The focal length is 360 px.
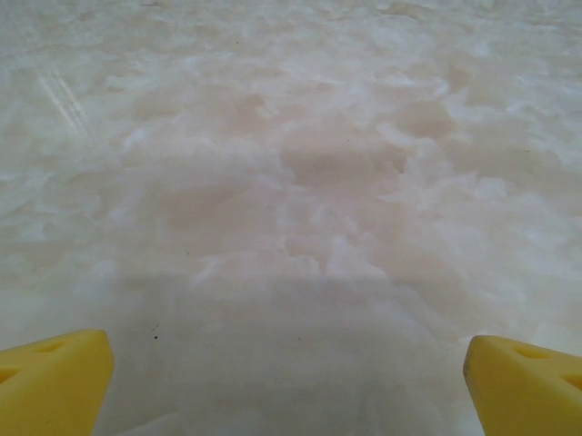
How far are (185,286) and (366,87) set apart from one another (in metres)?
0.176

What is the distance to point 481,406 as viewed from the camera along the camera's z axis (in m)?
0.087

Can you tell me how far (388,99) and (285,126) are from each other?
73 millimetres

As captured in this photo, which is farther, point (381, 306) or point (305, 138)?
point (305, 138)

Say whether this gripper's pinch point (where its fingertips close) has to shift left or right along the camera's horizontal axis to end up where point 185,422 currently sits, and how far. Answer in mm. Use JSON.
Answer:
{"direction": "left", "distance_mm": 37}

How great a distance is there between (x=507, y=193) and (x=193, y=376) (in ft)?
0.583

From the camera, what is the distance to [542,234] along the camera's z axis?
17.2 centimetres

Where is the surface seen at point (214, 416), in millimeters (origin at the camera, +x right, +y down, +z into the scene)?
(-26, 71, 130)

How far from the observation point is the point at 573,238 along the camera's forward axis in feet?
0.560

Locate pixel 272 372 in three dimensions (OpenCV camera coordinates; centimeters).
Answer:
(-0.5, 5.9, 13.8)

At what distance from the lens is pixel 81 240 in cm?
17.4

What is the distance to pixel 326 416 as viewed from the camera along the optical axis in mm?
129

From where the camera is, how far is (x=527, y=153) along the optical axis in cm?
20.4

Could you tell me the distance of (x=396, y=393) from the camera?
133 millimetres

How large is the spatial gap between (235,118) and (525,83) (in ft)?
0.652

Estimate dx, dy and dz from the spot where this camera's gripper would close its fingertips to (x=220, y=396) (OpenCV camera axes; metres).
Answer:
(-0.025, 0.032, 0.040)

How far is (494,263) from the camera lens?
16.4cm

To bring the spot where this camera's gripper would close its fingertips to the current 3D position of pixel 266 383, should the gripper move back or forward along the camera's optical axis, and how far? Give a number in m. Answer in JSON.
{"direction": "forward", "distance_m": 0.042}

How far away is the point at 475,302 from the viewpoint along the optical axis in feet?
0.503

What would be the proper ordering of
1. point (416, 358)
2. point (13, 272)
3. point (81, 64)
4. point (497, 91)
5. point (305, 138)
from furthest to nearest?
point (81, 64) → point (497, 91) → point (305, 138) → point (13, 272) → point (416, 358)

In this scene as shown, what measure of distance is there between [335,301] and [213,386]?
60mm

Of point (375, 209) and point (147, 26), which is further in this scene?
point (147, 26)

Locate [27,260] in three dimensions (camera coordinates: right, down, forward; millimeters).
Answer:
(-123, 19, 169)

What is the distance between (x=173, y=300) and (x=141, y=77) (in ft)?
0.574

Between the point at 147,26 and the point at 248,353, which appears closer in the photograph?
the point at 248,353

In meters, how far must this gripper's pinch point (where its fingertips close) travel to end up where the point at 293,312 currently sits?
0.058

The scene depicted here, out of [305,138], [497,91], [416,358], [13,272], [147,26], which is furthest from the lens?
[147,26]
